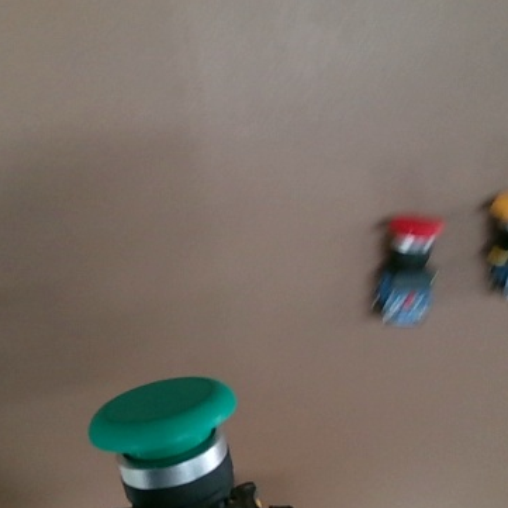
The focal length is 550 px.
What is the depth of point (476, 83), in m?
0.38
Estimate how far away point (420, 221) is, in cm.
39.7
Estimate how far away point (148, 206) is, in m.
0.39
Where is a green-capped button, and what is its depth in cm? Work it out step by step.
Location: (156, 420)
Endpoints: (91, 438), (235, 402)
Span in the image = sqrt((235 - 91)**2 + (438 - 402)**2) = 148 px
Actual span ~ 3.8 cm
Depth = focal length * actual span / span in the image = 550 * 3.8 / 148 = 14.1 cm
